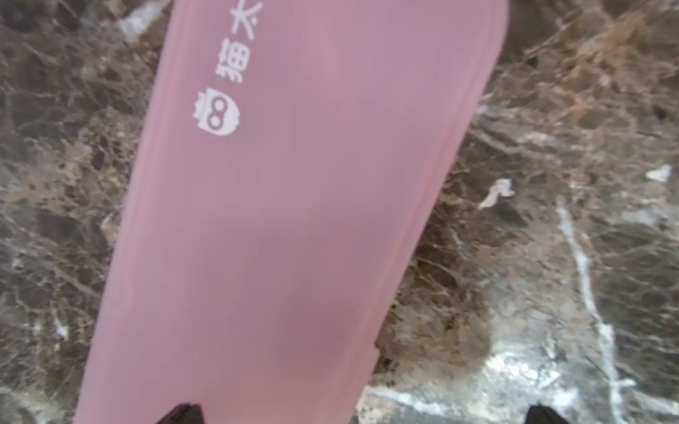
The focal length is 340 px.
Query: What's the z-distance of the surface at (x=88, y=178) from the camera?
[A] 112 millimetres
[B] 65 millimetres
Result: A
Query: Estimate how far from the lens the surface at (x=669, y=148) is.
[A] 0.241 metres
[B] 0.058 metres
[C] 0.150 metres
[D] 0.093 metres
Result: D
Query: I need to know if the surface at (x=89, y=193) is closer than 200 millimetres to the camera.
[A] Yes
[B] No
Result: A
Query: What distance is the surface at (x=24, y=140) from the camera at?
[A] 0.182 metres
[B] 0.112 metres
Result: B
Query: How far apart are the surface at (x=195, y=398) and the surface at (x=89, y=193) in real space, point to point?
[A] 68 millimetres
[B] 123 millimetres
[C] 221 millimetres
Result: A
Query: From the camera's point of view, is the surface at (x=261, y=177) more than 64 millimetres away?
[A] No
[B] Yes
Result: B
